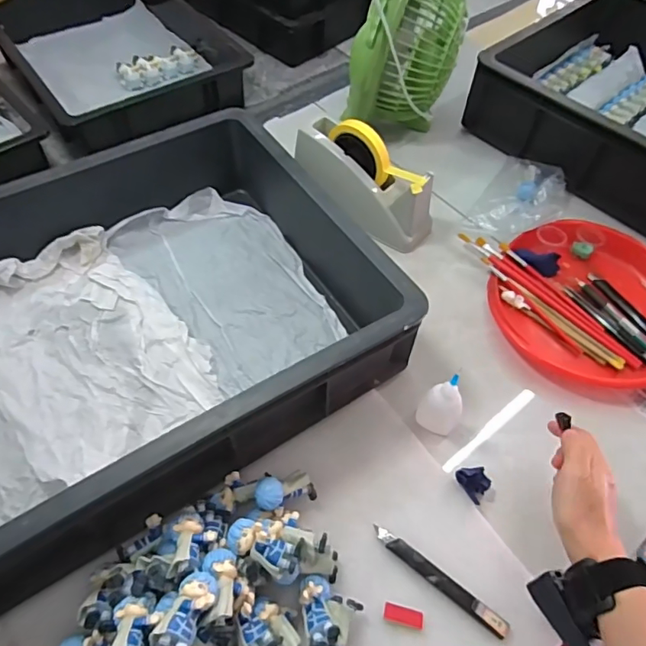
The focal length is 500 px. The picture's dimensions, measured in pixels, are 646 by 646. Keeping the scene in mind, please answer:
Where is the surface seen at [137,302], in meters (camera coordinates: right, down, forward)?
(-0.229, -0.026, 0.615)

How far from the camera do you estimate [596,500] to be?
1.292ft

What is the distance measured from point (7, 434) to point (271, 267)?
35.1cm

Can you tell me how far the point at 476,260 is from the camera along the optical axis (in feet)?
2.204

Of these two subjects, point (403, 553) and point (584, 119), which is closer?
point (403, 553)

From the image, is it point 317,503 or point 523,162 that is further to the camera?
point 523,162

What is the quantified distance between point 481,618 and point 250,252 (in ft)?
1.604

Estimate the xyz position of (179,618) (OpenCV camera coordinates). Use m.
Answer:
(-0.101, 0.207, 0.348)

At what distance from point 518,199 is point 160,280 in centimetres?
51.4

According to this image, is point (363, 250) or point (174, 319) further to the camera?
point (174, 319)

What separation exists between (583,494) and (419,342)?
0.823ft

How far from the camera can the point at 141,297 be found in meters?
0.619

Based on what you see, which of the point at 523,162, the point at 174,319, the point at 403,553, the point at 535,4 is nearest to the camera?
the point at 403,553

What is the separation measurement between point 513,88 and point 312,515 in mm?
661

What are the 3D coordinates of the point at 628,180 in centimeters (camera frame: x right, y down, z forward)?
(41.8, -19.5, 67.8)

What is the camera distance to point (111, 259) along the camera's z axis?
0.655 meters

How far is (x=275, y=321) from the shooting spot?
60.7 cm

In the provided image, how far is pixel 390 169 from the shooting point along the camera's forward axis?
2.131 feet

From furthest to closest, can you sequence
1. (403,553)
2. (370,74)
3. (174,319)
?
1. (370,74)
2. (174,319)
3. (403,553)

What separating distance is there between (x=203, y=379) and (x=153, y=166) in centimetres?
29.3

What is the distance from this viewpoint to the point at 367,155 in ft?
2.188

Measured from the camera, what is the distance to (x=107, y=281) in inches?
24.88

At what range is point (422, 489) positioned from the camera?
1.657 ft
